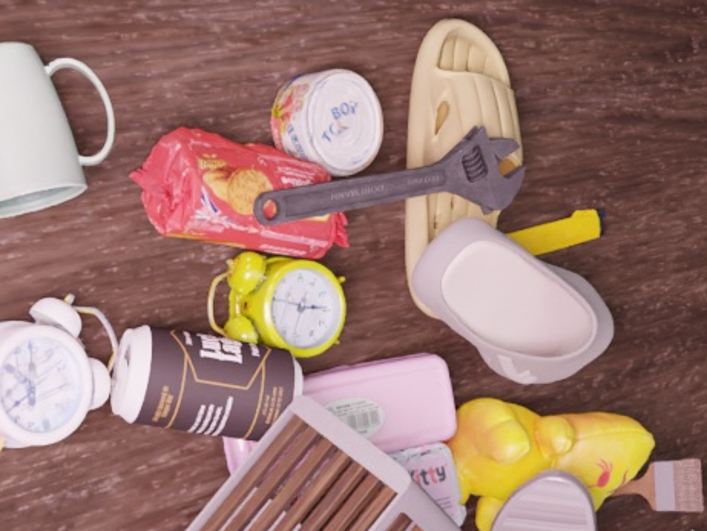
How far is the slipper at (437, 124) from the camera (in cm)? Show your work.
Edge pixels: (459, 19), (407, 282)
Actual size parallel to the image plane ≈ 22.9 cm
Size in the image = √((459 - 407)² + (282 - 19)²) = 268 px
Focal length ≈ 1410 px
Distance = focal length × actual size / size in the image = 1410 × 22.9 / 268 = 120.5 cm
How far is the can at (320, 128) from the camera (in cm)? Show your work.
Edge pixels: (270, 123), (384, 123)
Actual size parallel to the image plane ≈ 9.1 cm
Size in the image = 384 - 270 = 114 px
Distance = focal length × actual size / size in the image = 1410 × 9.1 / 114 = 112.6 cm
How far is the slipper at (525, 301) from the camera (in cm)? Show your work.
Edge pixels: (438, 235), (587, 365)
Actual size parallel to the image plane ≈ 16.8 cm
Size in the image = √((587 - 438)² + (365 - 235)²) = 198 px
Distance = focal length × actual size / size in the image = 1410 × 16.8 / 198 = 119.6 cm
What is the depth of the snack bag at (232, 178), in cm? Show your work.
Edge pixels: (134, 180), (346, 216)
Actual size parallel to the image plane ≈ 16.3 cm
Size in the image = √((346 - 134)² + (216 - 180)²) = 215 px
Distance = focal length × actual size / size in the image = 1410 × 16.3 / 215 = 106.9 cm
